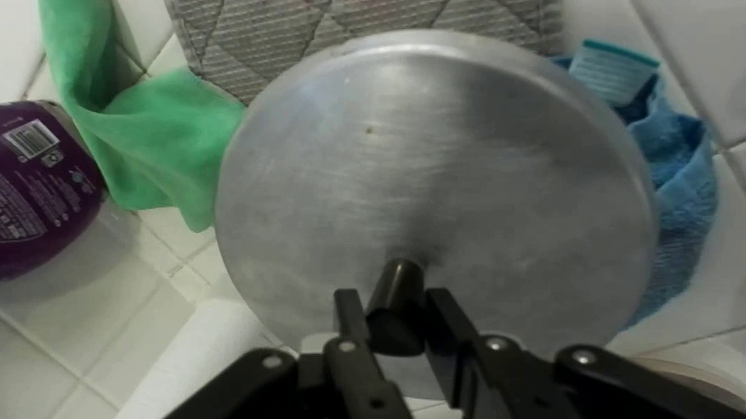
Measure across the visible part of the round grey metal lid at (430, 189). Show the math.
Real size ~ 13.5 cm
Endpoints: (219, 179), (653, 201)
Size in the image = sqrt((653 - 219)**2 + (201 - 179)**2) = 435 px
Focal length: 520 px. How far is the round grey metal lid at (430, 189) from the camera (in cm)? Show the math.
Depth = focal length * real size / size in the image = 520 * 13.5 / 435 = 16.1 cm
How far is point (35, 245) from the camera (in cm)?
32.1
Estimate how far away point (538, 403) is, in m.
0.097
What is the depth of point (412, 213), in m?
0.168
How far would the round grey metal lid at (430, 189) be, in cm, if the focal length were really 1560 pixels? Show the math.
Depth = focal length * real size / size in the image = 1560 * 13.5 / 435 = 48.4 cm
